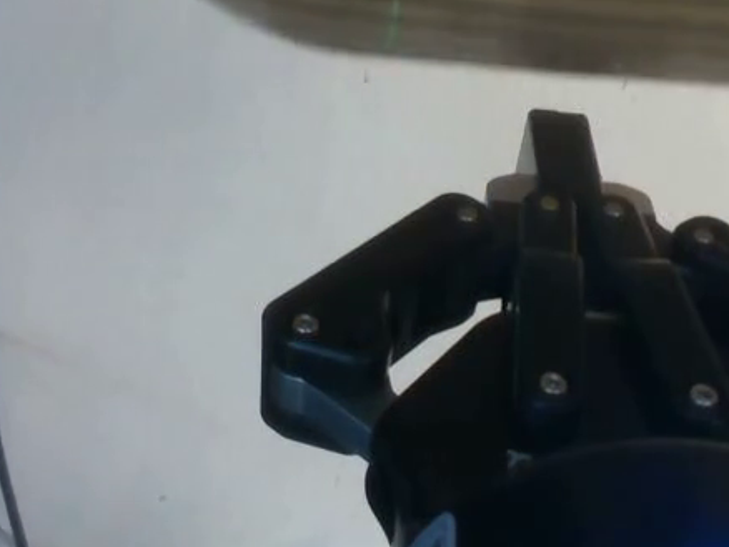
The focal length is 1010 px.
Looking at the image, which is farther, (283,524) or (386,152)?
(283,524)

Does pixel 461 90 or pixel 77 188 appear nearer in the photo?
pixel 461 90

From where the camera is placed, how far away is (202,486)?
71.7cm

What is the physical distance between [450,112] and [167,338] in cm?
23.2

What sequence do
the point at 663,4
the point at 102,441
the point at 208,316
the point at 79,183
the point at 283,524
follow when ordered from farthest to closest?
the point at 283,524 > the point at 102,441 > the point at 208,316 > the point at 79,183 > the point at 663,4

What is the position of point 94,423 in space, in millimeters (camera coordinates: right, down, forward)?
(-176, 98, 667)

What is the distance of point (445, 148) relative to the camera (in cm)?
48.6

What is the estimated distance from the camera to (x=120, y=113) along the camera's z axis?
481 millimetres

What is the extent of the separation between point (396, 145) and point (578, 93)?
8.8 cm

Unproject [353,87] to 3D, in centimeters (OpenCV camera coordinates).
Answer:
(-0.5, -8.4, 46.3)

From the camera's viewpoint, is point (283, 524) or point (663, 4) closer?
point (663, 4)

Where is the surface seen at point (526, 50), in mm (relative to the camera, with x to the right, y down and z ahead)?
(71, -97, 443)

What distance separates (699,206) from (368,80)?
179 mm

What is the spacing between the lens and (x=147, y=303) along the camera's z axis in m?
0.578

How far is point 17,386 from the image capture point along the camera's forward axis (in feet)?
2.099

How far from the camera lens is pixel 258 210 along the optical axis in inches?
20.49

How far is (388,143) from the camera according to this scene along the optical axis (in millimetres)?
485

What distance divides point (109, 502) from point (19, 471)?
6.7cm

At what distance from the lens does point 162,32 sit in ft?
1.470

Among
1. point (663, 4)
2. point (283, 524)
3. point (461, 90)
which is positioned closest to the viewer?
point (663, 4)

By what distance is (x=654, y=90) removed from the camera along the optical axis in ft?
1.493

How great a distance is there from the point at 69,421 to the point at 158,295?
14.8 centimetres

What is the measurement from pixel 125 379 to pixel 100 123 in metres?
0.200
